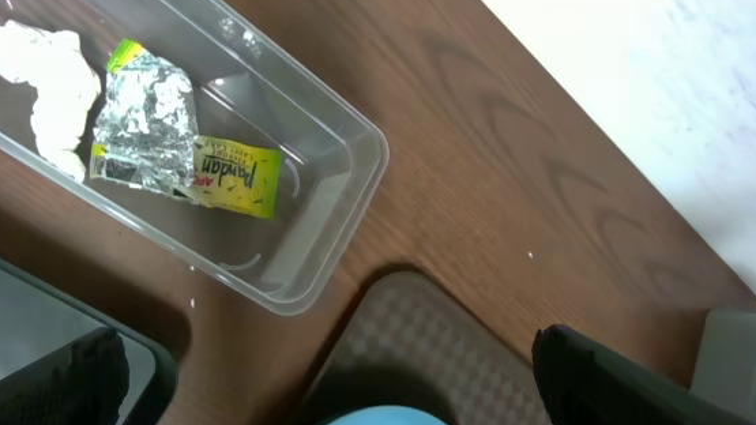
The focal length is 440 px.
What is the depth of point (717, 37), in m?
0.402
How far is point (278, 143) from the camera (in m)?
0.361
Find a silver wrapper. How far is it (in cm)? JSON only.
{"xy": [147, 120], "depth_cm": 29.7}
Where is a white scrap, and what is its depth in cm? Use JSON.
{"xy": [34, 57], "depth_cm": 27.2}
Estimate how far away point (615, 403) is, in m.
0.070
